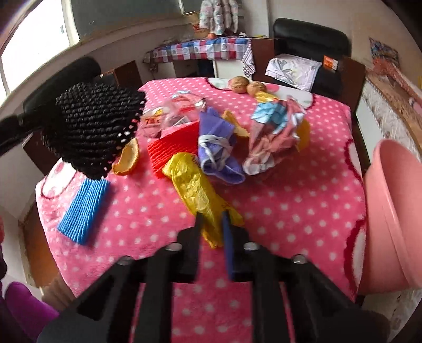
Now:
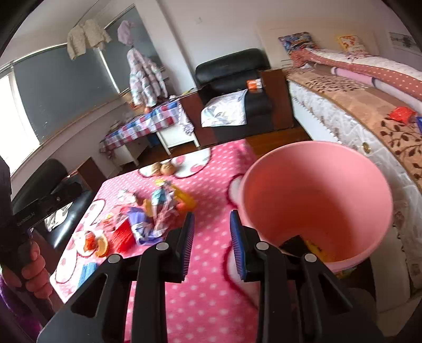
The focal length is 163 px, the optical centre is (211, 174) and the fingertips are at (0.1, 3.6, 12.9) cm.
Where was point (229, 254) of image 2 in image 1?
[355, 239]
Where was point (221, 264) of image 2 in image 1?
[344, 250]
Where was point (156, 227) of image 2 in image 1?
[254, 157]
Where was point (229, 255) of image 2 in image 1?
[355, 240]
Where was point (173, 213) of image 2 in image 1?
[295, 146]
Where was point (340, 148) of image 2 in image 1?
out of view
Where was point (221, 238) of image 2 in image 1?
[344, 211]
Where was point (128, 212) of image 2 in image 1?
[201, 115]
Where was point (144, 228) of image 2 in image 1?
[222, 148]
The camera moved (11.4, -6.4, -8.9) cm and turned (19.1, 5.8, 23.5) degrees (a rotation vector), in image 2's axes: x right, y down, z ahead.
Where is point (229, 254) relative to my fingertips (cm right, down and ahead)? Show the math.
In image 1: (355, 239)
Lens distortion: too large to triangulate
Depth by eye ~ 18.0 cm
Right of the camera ~ 2.1 cm
Down from the camera ~ 9.7 cm
Offset = (right, down, depth) - fingertips = (2.1, 9.7, 18.0) - (0.1, 3.6, 12.9) = (2.0, 6.1, 5.1) cm
Is that point where the fingertips would close? no
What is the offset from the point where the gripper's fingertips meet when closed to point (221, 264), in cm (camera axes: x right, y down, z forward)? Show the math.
In image 1: (344, 250)
Lens distortion: too large to triangulate
Depth by eye ~ 17.5 cm
Right of the camera ~ 1.2 cm
Down from the camera ~ 11.0 cm
Offset = (right, down, depth) - fingertips = (1.2, 11.0, 17.5) - (0.1, 3.6, 12.9) = (1.1, 7.4, 4.6) cm
Is that point where the fingertips would close? no
